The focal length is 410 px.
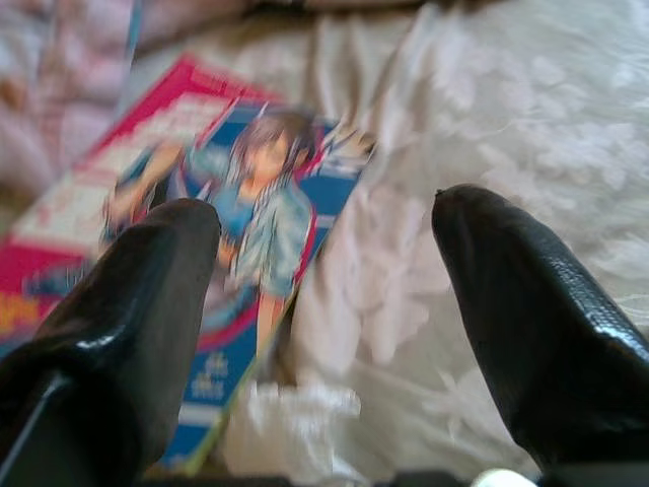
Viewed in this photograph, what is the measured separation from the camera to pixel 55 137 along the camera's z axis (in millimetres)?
236

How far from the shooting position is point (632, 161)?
11.34 inches

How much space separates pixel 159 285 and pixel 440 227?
0.224ft

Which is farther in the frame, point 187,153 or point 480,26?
point 480,26

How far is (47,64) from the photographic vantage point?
0.241 meters

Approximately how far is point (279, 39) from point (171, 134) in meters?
0.120

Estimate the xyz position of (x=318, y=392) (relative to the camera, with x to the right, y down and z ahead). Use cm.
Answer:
(-0.1, 7.5, 20.0)

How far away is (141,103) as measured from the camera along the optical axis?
25.9 cm

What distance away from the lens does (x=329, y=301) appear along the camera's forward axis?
0.220 meters

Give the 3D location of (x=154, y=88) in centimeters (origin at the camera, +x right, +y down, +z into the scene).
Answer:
(-10.8, -9.8, 26.5)

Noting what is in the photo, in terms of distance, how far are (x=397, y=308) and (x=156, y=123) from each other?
0.184 m

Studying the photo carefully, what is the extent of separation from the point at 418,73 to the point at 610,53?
175 mm

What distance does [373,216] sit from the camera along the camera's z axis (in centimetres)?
24.7

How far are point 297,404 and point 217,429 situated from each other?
3.9cm

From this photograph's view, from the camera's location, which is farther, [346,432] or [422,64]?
[422,64]

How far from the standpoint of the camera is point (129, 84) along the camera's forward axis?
0.267 meters

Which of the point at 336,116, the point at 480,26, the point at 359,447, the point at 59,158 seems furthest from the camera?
the point at 480,26

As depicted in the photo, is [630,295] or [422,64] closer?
[630,295]

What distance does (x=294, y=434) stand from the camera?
19.4 cm

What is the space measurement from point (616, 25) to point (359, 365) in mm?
377

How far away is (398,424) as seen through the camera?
0.202m

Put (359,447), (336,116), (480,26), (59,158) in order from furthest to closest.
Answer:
1. (480,26)
2. (336,116)
3. (59,158)
4. (359,447)

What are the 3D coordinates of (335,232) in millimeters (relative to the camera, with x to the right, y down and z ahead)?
(8, -4, 237)
